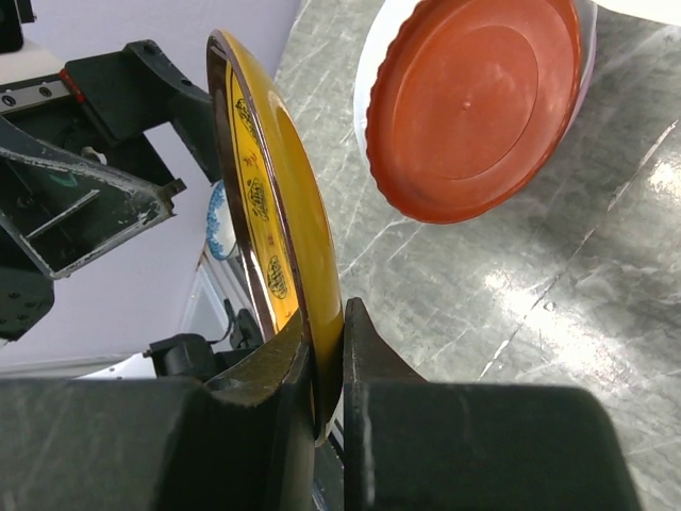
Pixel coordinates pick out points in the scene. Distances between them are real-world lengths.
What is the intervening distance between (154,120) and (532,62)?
0.243 meters

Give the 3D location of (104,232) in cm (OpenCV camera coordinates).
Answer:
(-11.6, -1.0, 19.7)

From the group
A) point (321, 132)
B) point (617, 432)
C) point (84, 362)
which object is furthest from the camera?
point (84, 362)

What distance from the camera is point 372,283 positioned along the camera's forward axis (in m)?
0.438

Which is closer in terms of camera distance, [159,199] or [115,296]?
[159,199]

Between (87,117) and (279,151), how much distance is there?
0.208m

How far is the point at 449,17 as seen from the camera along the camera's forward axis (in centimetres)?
30.6

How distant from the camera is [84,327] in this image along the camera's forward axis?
74.6cm

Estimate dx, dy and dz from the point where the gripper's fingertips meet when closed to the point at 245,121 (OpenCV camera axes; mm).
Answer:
(-40, -76, 32)

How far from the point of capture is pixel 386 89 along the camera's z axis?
34.7 cm

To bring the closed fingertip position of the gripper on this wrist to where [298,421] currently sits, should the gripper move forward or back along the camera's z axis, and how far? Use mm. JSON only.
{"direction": "back", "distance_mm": 84}

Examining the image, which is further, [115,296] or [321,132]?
[115,296]

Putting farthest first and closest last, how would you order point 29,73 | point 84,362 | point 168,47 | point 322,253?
point 84,362
point 168,47
point 29,73
point 322,253

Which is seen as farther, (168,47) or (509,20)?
(168,47)

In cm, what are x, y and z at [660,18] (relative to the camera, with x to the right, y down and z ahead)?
(19.2, -14.5, 25.5)

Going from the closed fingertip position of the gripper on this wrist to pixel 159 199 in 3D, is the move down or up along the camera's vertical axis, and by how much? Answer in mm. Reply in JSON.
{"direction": "up", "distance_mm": 41}

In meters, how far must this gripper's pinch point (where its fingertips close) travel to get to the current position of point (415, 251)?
0.257

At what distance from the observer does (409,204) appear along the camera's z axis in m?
0.316

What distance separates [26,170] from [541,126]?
27.4 centimetres

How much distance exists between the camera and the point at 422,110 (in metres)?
0.326

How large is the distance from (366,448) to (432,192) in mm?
290

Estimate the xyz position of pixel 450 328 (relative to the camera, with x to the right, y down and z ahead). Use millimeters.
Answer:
(88, 65, 361)

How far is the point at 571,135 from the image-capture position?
0.293 meters

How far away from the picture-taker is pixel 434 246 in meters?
0.379

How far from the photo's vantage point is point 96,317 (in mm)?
746

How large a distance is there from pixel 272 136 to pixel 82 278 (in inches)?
28.83
